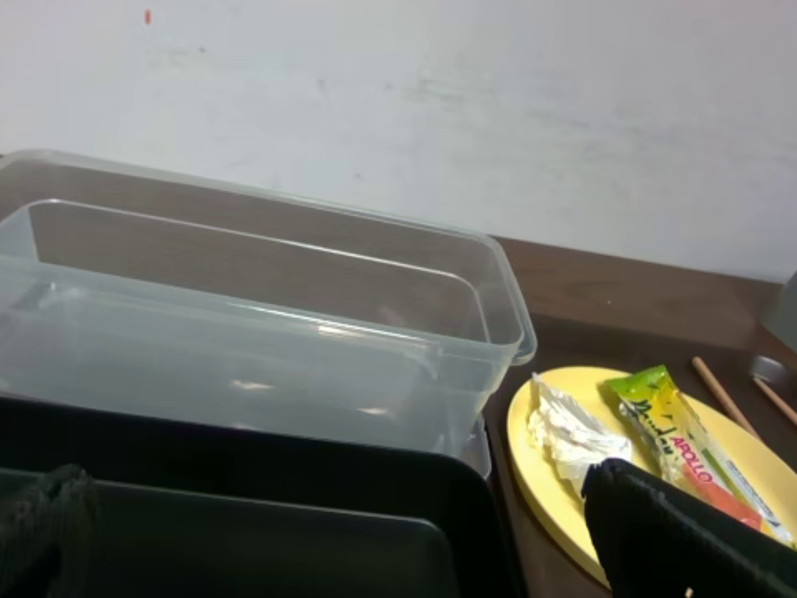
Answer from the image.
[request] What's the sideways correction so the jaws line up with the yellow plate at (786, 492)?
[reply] Close to 10.6 inches to the right.
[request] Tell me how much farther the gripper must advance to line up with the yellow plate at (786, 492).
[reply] 6.6 inches in the pointing direction.
